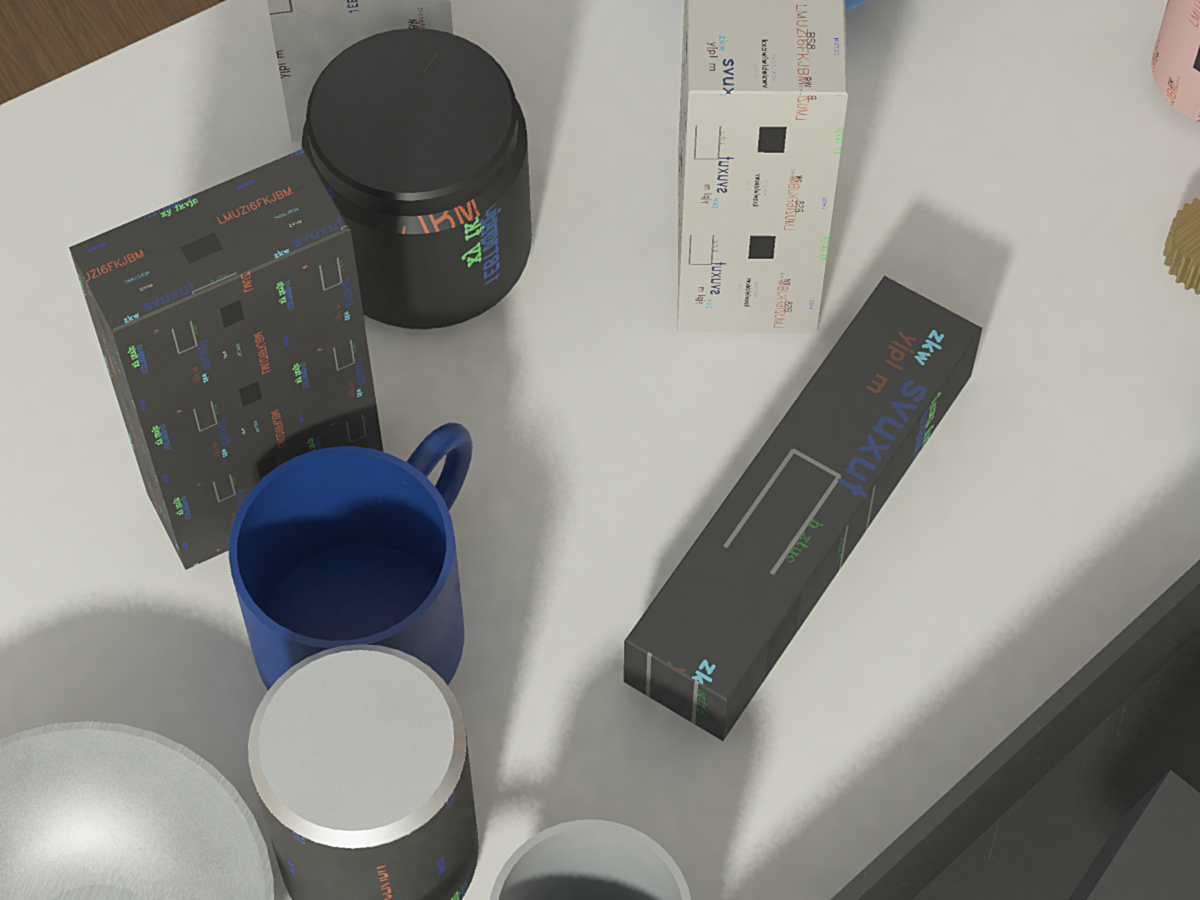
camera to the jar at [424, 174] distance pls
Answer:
Estimated at 41.0 inches.
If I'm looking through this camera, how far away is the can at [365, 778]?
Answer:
The camera is 35.7 inches from the can at [365, 778].
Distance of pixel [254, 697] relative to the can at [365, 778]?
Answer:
5.7 inches or so.
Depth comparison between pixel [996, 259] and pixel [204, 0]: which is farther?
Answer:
pixel [204, 0]
